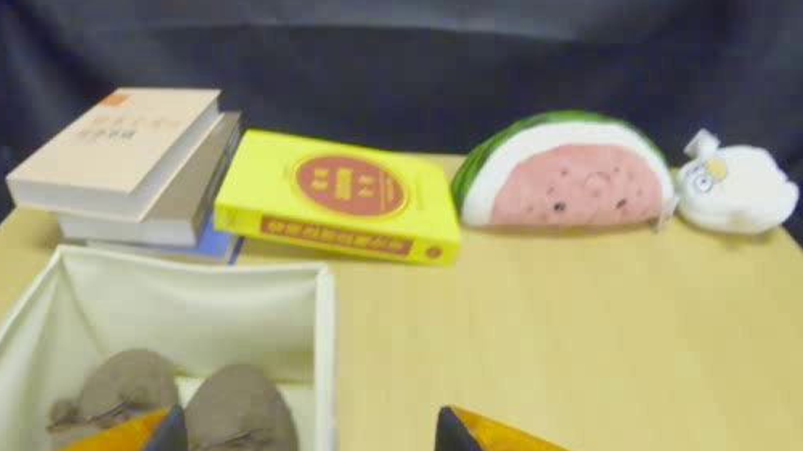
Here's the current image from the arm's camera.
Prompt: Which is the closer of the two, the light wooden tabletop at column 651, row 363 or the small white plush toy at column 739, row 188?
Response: light wooden tabletop

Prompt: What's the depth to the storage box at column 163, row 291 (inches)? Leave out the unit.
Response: 12.3

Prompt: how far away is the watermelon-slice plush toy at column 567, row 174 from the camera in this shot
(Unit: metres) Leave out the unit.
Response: 0.550

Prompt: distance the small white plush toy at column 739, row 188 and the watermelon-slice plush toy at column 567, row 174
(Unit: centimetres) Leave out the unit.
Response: 28.0

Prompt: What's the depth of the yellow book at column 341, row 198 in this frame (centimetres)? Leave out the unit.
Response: 55.9

